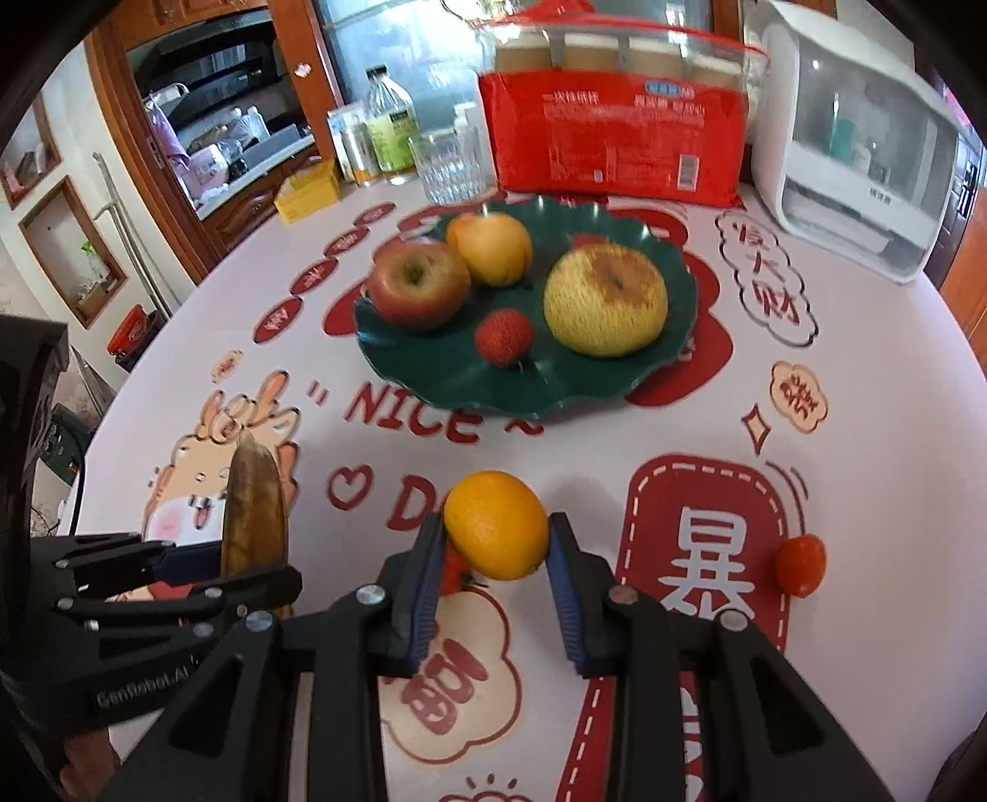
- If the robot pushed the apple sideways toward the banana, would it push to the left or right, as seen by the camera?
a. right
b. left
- b
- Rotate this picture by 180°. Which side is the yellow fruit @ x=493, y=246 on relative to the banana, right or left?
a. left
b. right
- a
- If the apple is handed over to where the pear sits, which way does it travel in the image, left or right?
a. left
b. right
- b
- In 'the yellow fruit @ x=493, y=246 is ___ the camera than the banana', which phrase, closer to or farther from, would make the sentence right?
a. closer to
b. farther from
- b
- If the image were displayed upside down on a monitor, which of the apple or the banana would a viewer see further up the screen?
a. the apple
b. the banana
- b
